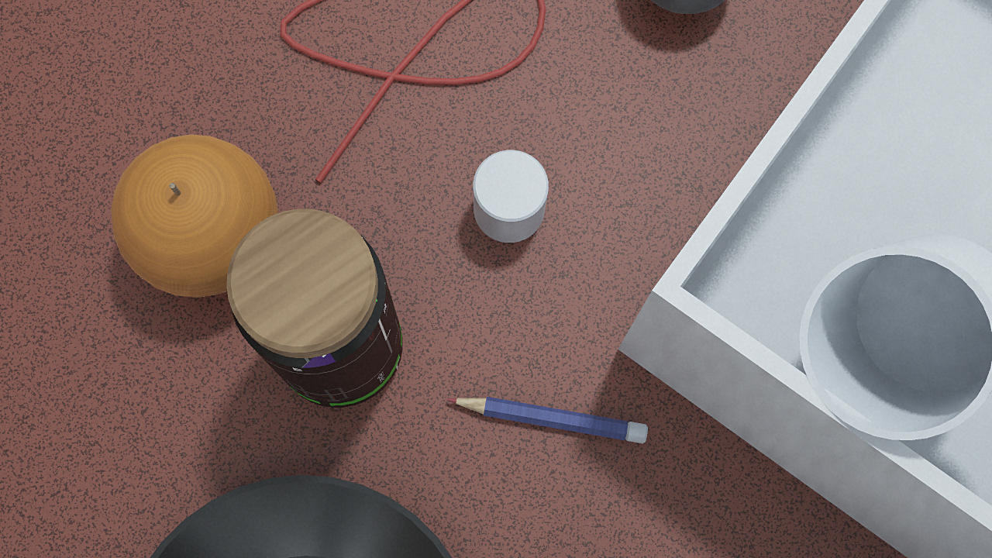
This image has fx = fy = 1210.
Operator: Give an estimate of the distance between the spot at pixel (x=591, y=201) and the pencil @ (x=556, y=418).
Robot: 11.1 centimetres
Operator: What is the depth value of the jar @ (x=316, y=307)?
Robot: 45.0 centimetres
Operator: Estimate how far from the lens the pencil @ (x=556, y=418) is.
Robot: 56.6 centimetres
Operator: Is the spot at pixel (x=667, y=246) farther from the camera than the spot at pixel (x=289, y=286), or is it the other way around?
Robot: the spot at pixel (x=667, y=246)
Operator: What's the range from the camera to the cylinder @ (x=510, y=195)?
Robot: 56.2 centimetres
Operator: Estimate how far the jar @ (x=316, y=307) lies from the cylinder @ (x=510, y=195) in the physical scene.
Robot: 14.3 centimetres
Operator: So how far is the spot at pixel (x=841, y=43) from the spot at pixel (x=849, y=47)?
Robot: 0.4 centimetres
